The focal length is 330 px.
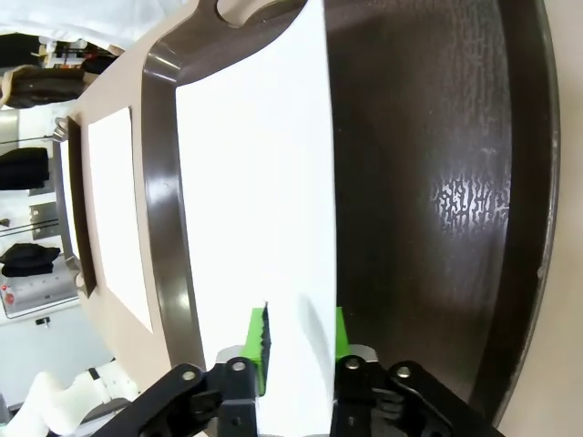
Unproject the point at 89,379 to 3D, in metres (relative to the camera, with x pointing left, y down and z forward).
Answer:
(0.602, 0.442, 0.767)

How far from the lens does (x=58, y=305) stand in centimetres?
362.4

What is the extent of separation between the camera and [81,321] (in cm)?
385.1

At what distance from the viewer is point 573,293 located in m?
0.096

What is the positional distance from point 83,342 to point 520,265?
514.2cm

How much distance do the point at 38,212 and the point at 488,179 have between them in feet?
15.025

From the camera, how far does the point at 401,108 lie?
5.27 inches

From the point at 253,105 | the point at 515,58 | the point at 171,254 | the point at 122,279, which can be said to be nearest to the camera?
the point at 515,58

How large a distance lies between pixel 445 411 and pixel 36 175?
14.185 feet

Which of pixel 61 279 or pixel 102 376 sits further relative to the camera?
pixel 61 279

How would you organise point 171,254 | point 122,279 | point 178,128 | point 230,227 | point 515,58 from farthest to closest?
point 122,279 > point 171,254 > point 178,128 > point 230,227 > point 515,58

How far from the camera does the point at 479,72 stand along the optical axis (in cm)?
10.7

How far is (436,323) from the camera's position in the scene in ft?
0.459

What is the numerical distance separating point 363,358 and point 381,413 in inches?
0.82

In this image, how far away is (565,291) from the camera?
0.323ft

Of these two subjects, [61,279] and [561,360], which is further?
[61,279]

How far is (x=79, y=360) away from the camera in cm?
380.6

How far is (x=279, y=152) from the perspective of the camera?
0.561 feet

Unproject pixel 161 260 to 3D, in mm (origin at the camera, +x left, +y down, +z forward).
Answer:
(120, 28, 282)

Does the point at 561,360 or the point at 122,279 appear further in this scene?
the point at 122,279

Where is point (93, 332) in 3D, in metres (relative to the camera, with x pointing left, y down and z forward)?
(2.891, 1.491, 3.971)

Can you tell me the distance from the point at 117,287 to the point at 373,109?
503 millimetres

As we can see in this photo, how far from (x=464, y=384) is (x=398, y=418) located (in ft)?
0.226
